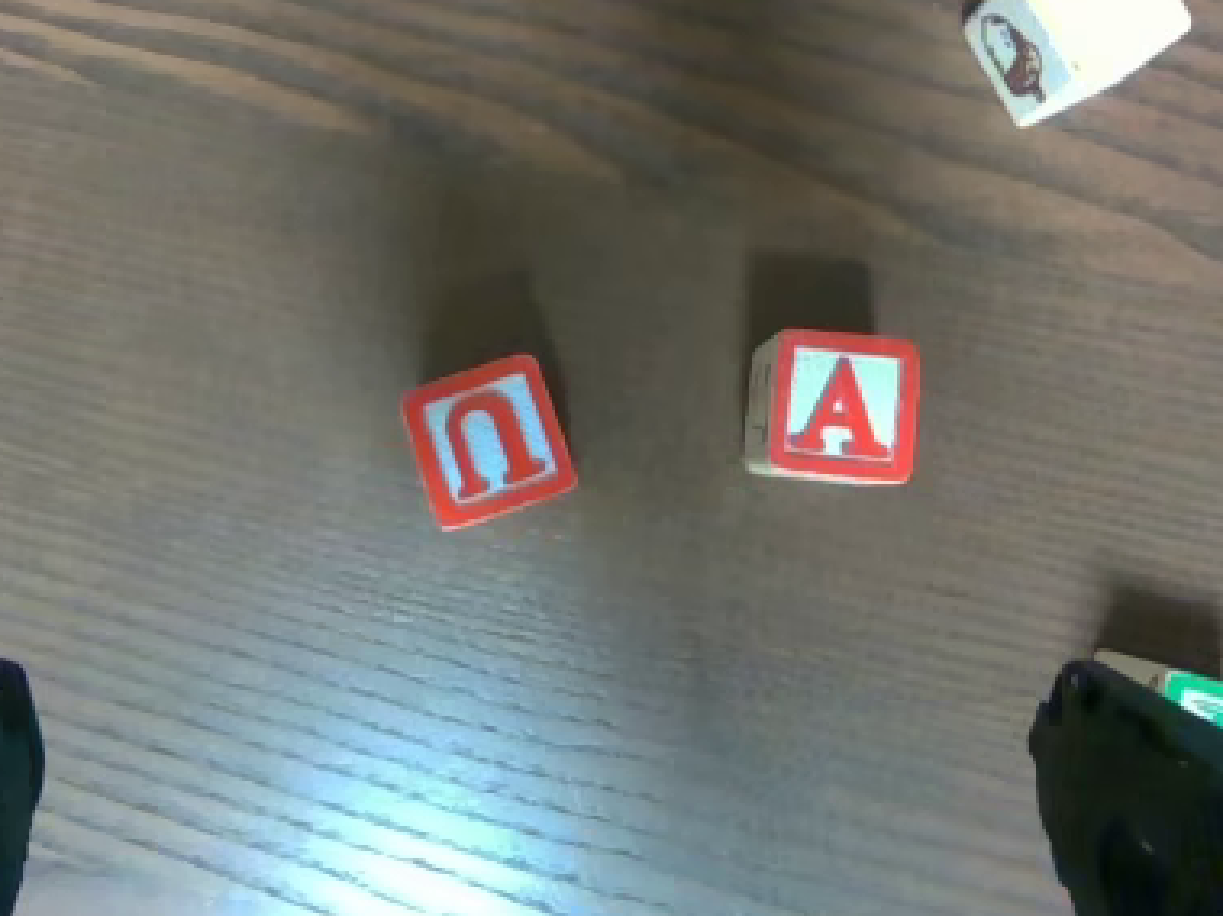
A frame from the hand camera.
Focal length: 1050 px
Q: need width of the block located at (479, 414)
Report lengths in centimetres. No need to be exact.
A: 3 cm
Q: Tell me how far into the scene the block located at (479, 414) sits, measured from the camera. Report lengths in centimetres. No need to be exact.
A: 22 cm
